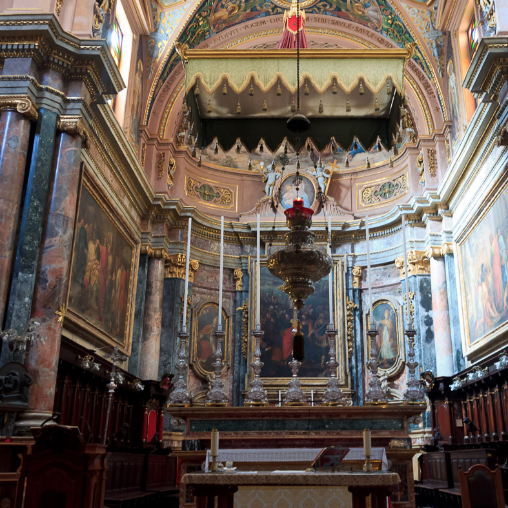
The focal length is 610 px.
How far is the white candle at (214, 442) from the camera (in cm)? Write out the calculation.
Endpoints: (215, 429), (214, 458)
Actual size: about 25.0 cm
Size in the image = sqrt((215 - 214)^2 + (458 - 429)^2) = 29 px
Depth = focal length * actual size / size in the image = 610 * 25.0 / 29 = 525.9 cm
